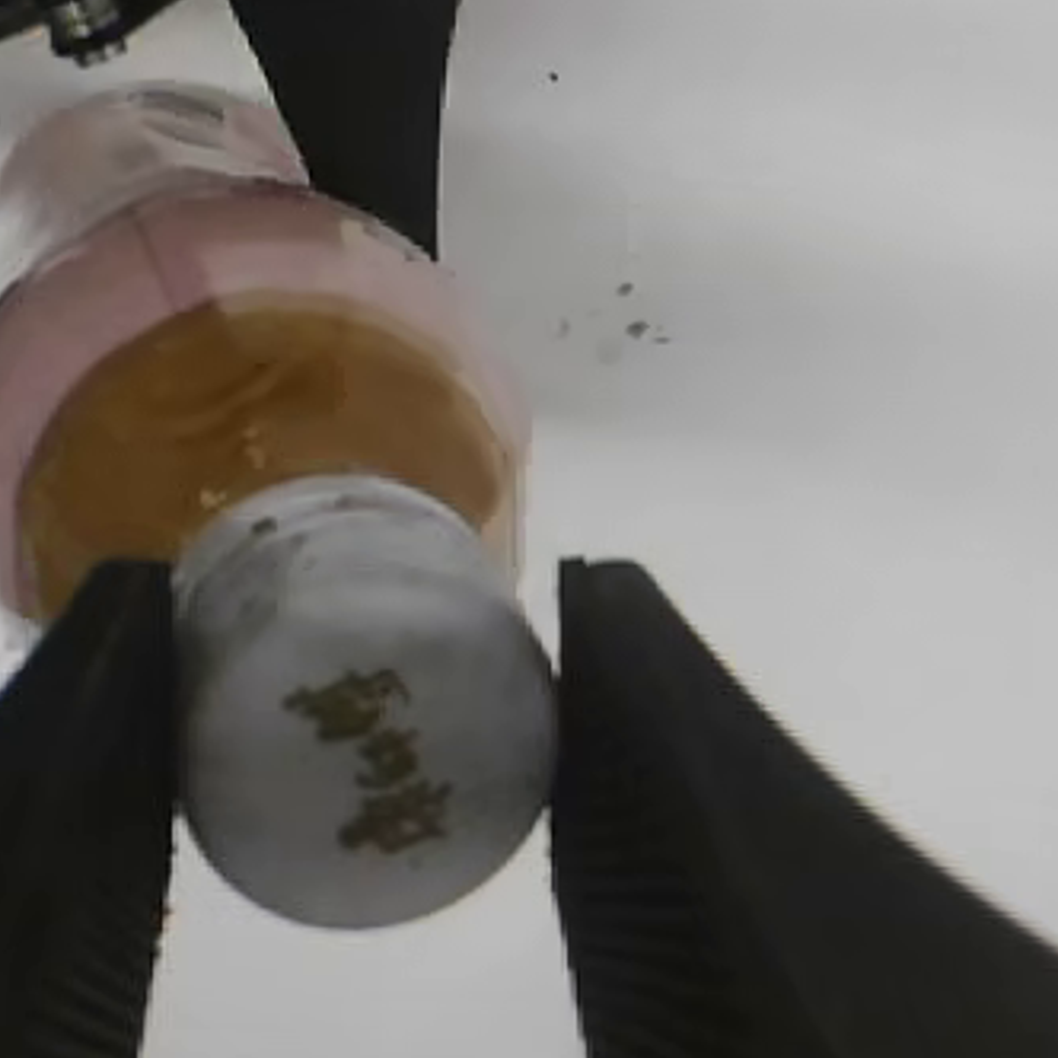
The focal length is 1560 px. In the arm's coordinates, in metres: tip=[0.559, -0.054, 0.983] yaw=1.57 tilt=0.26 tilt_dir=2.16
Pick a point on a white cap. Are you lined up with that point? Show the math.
White cap: pixel (371, 705)
Going straight down, the gripper lands at: (372, 682)
Gap right in the image ≈ -0.002 m
Gap up in the image ≈ 0.003 m
Image right, in the arm's axes = (cos(yaw), sin(yaw)) = (cos(1.57), sin(1.57)) = (0.001, 1.000)
Image up, in the arm's axes = (-sin(yaw), cos(yaw)) = (-1.000, 0.001)
Move = gap right · image right + gap up · image up = -0.002 · (0.001, 1.000) + 0.003 · (-1.000, 0.001) = (-0.003, -0.002) m
New position = tip + move = (0.559, -0.054) + (-0.003, -0.002) = (0.556, -0.056) m
Length of the move = √((-0.003)² + (-0.002)²) = 0.004 m
Lined up (within 0.02 m)? 0.004 < 0.02, so yes
